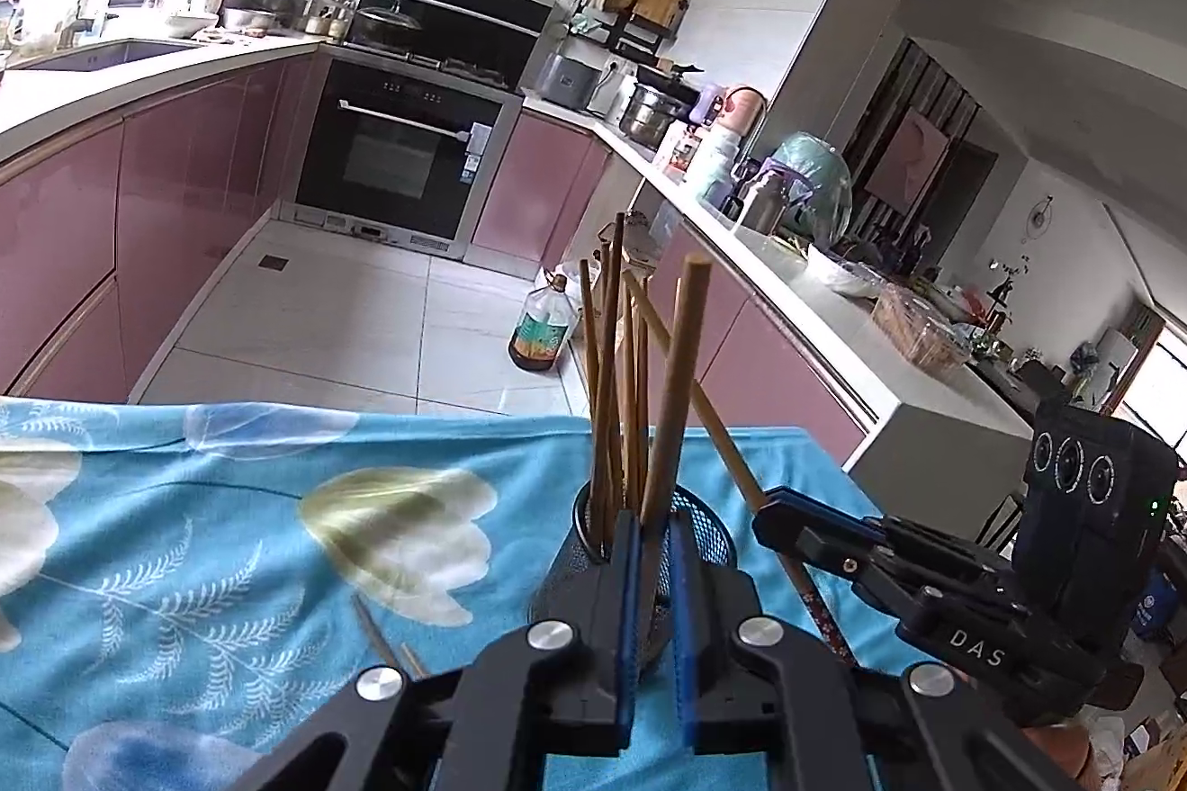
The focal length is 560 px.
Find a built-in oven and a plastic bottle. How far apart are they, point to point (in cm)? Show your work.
Built-in oven: at (402, 154), depth ≈ 197.5 cm
Plastic bottle: at (547, 317), depth ≈ 182.1 cm
Gap across the image ≈ 98.6 cm
Depth gap = 197.5 - 182.1 = 15.4 cm
Total distance = √(gap across the image² + depth gap²) = √(98.6² + 15.4²) = 99.8 cm
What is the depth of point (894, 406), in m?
0.70
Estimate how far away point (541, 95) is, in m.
2.10
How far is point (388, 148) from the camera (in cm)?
193.6
